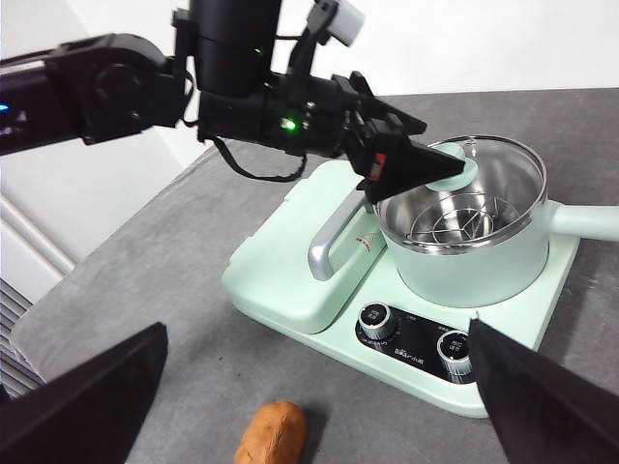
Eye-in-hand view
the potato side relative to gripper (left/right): Left
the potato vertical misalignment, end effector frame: 0.251 metres down
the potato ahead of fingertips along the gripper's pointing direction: 0.208 metres
